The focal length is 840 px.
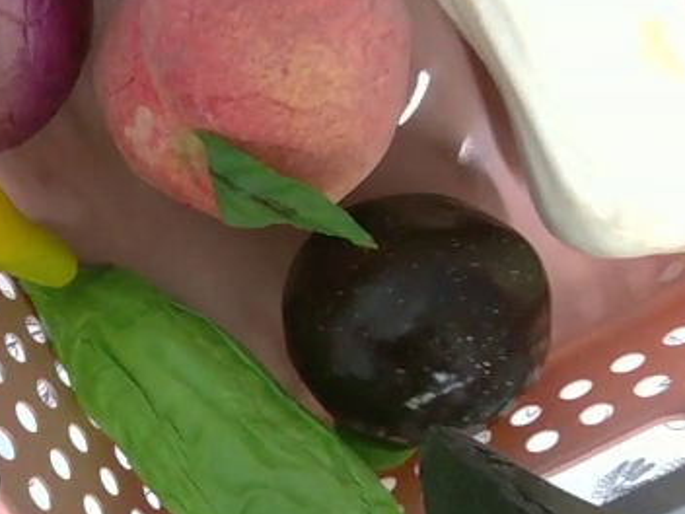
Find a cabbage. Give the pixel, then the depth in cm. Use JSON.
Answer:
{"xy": [584, 61], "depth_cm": 18.4}

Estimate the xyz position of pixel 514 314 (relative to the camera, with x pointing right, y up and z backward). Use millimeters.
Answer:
(38, -13, -199)

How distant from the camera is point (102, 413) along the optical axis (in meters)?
0.203

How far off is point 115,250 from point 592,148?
129mm

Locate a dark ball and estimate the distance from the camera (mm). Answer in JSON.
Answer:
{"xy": [417, 314], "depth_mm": 194}

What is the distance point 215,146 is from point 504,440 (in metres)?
0.113

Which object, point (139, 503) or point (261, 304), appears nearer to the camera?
point (139, 503)

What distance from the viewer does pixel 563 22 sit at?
0.596 feet

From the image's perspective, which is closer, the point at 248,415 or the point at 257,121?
the point at 257,121

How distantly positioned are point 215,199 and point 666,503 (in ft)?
0.375

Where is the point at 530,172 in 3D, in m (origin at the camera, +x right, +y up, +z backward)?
(0.042, 0.019, -0.203)

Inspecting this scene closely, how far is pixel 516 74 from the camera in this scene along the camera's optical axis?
189 mm

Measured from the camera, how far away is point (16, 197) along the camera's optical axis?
0.235 metres

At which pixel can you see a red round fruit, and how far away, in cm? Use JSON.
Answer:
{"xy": [261, 41], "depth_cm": 16.6}

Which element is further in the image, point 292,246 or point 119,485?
point 292,246

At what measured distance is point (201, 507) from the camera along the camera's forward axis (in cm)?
18.5

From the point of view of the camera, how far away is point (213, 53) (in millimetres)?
167

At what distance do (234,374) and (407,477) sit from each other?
0.055m

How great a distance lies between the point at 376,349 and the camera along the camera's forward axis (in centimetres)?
19.6

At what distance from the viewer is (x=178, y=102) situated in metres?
0.172
